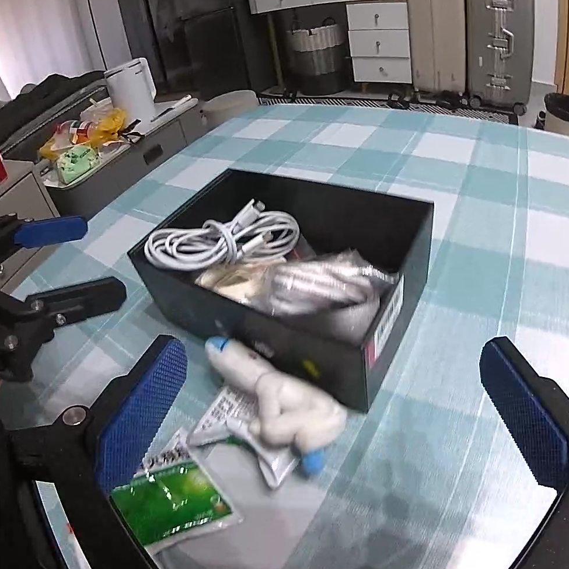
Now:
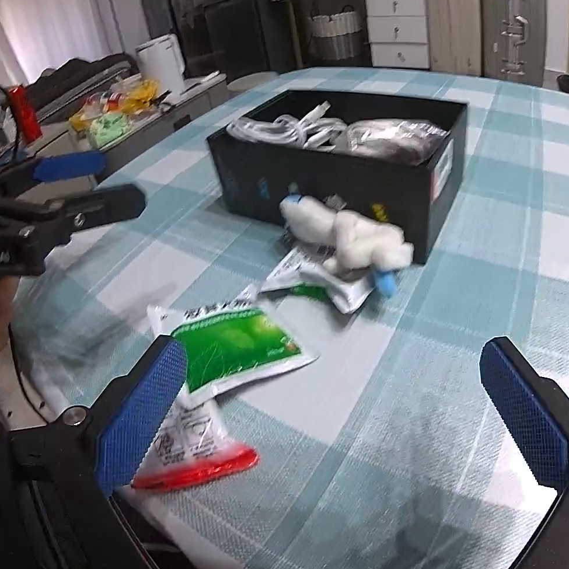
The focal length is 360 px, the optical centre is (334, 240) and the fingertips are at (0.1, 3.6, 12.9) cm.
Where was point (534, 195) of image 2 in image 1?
[509, 301]
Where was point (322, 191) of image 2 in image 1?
[248, 335]
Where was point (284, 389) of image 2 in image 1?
[217, 543]
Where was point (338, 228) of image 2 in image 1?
[259, 397]
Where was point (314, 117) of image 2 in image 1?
[247, 219]
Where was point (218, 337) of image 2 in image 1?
[151, 496]
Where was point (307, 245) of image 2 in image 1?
[237, 390]
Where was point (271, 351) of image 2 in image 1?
[199, 515]
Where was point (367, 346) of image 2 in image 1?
[299, 506]
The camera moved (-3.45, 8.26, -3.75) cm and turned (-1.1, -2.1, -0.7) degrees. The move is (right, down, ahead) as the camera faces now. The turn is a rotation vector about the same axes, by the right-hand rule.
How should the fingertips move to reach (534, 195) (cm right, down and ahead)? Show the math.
Same point in image 1: (509, 301)
Lens distortion: too large to triangulate
Estimated depth: about 27.9 cm
Right of the camera: about 17.6 cm
Down from the camera: about -4.0 cm
Offset = (right, down, depth) - fingertips = (17.6, -4.0, 27.9) - (0.1, 3.6, 12.9) = (17.5, -7.6, 15.0) cm
Would closing now pinch that exact spot? no
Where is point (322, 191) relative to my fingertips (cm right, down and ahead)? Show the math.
Same point in image 1: (248, 335)
Lens distortion: small
Without the rotation = (248, 335) rotated by (1.1, 2.1, 0.7) degrees = (261, 326)
Disparity in y = 326 - 191 = 135 px
Pixels from centre = 326 - 240 = 86 px
Depth = (focal length * move down - pixels from centre * move ahead) / disparity = (360 * 8.26 - 86 * (-3.75)) / 135 = (2973.6 - (-322.5)) / 135 = 3296.1 / 135 = 24.4 cm
Right of the camera = (x - centre x) * depth / focal length = (322 - 334) * 24.4 / 360 = -0.8 cm
Down from the camera = (y - centre y) * depth / focal length = (191 - 240) * 24.4 / 360 = -3.3 cm
Offset = (right, down, depth) - fingertips = (-0.8, -3.3, 24.4) - (0.1, 3.6, 12.9) = (-0.9, -6.9, 11.5) cm
Would closing now pinch that exact spot? no
